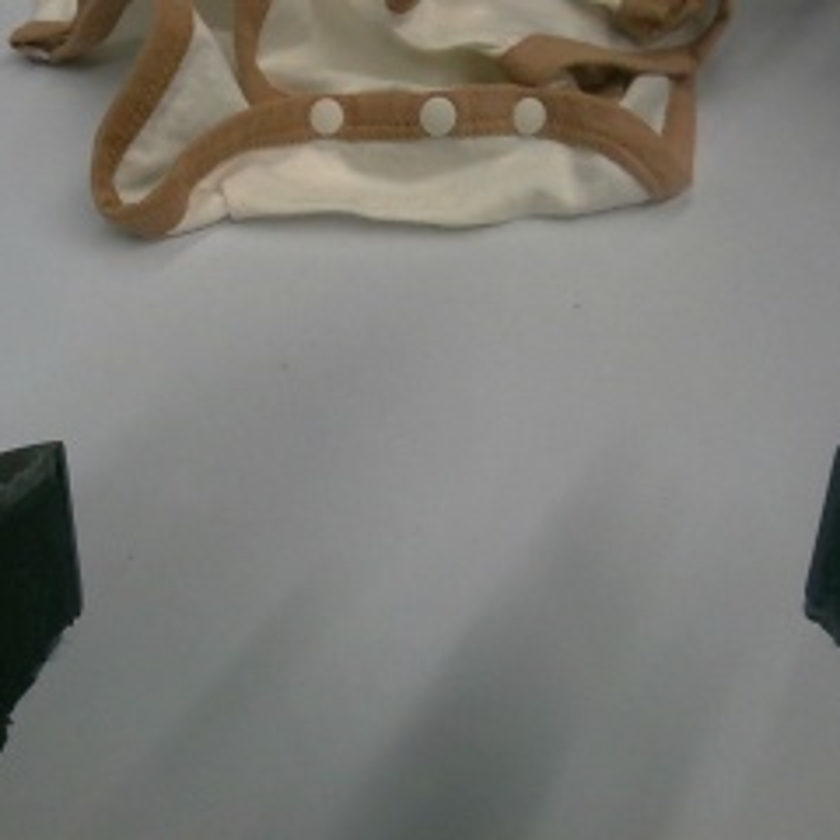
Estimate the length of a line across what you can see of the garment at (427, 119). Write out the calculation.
Actual size ≈ 16.4 cm
Endpoints: (103, 119), (694, 119)
Apparent size = 694 − 103 = 591 px
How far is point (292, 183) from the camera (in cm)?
19.4
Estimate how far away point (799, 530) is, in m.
0.161
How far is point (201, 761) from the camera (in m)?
0.122
